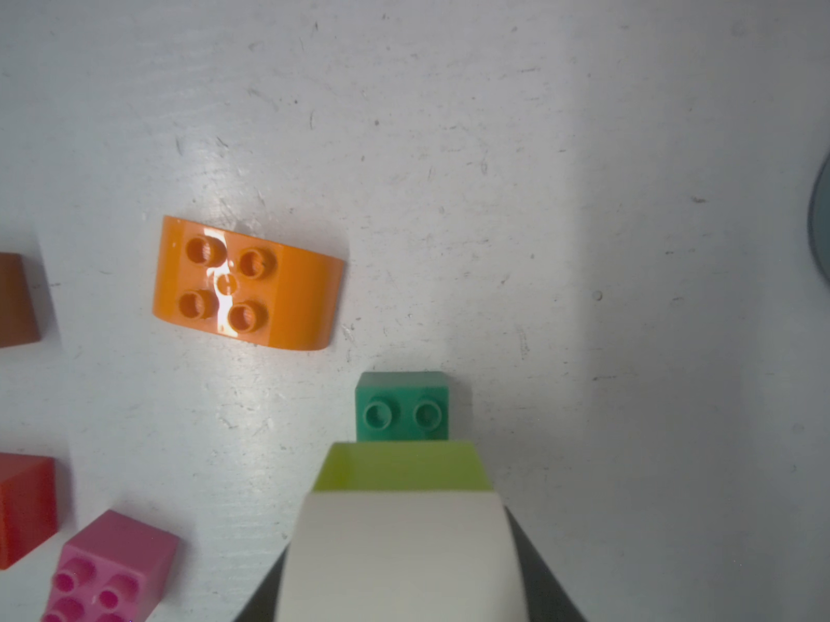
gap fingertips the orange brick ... 8 cm.
